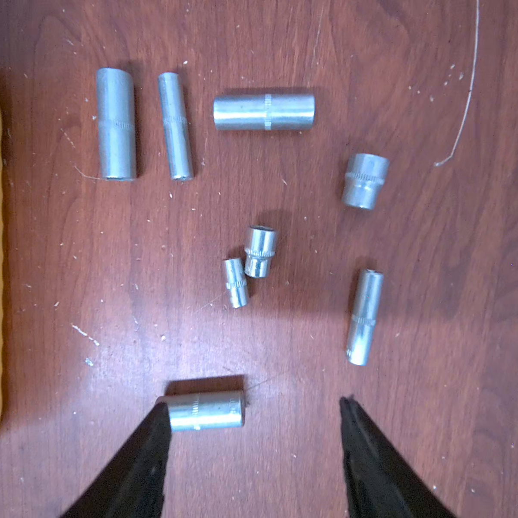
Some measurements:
lateral correction for the thicker socket at (204, 411): Left
the thicker socket at (204, 411) depth: 15.0 centimeters
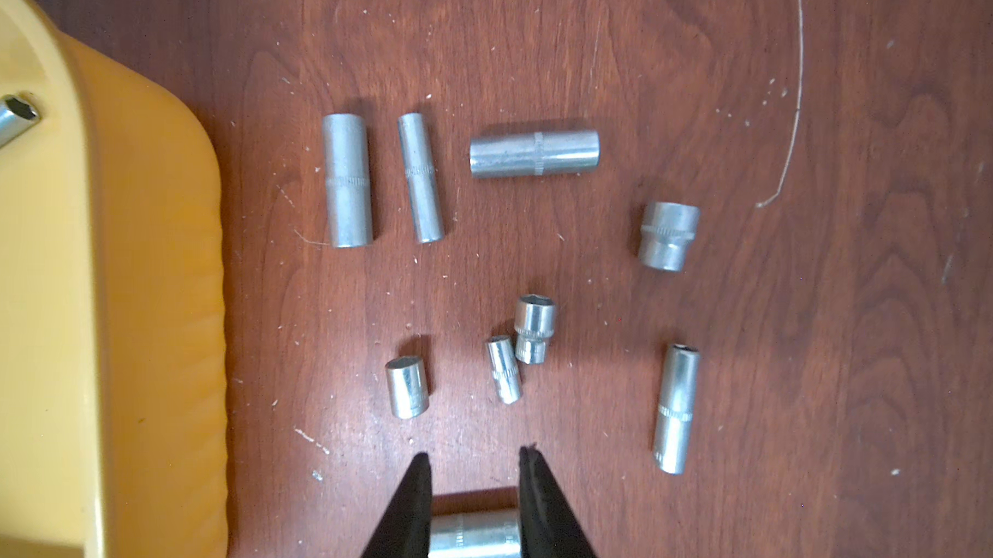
lateral correction for the slim steel socket at (347, 181): Left
the knurled socket at (536, 309) depth: 13.6 centimeters
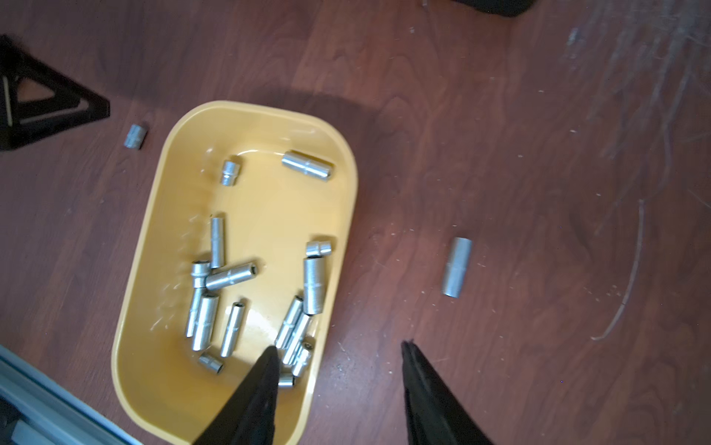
lateral correction for the long grey steel socket at (238, 308): Left
the long grey steel socket at (238, 308) depth: 23.8 centimeters
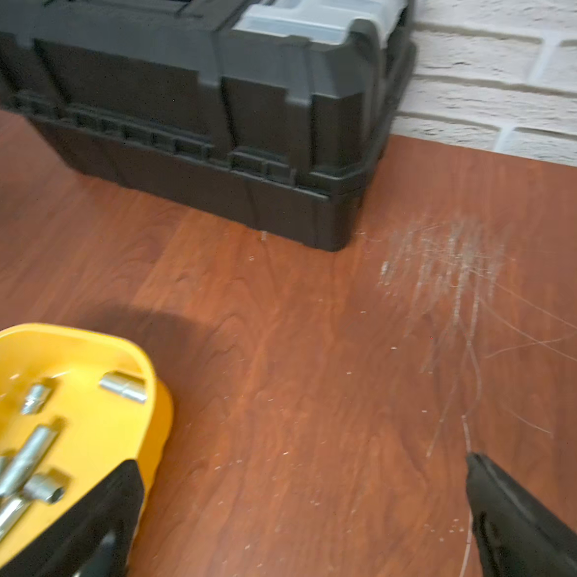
lateral correction for the long grey steel socket at (26, 461): Left
the long grey steel socket at (26, 461) depth: 26.2 centimeters
